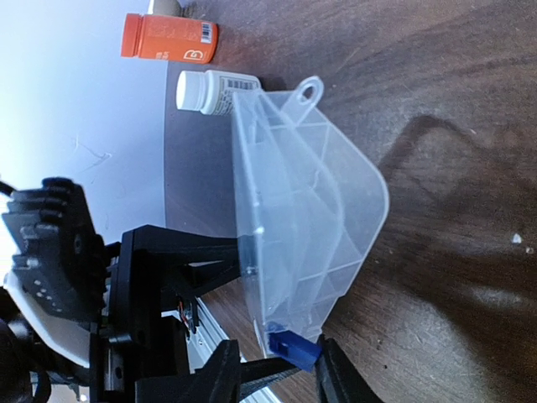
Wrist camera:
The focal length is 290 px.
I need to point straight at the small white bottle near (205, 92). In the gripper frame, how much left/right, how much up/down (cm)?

4.8 centimetres to the left, then 8.1 centimetres up

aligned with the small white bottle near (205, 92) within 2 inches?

no

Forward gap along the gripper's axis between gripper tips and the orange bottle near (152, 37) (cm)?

23.2 centimetres

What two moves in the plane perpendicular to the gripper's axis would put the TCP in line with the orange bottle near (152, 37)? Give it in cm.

12.9 centimetres to the left, then 14.4 centimetres up

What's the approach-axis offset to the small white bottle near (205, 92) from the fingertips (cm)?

13.5 centimetres

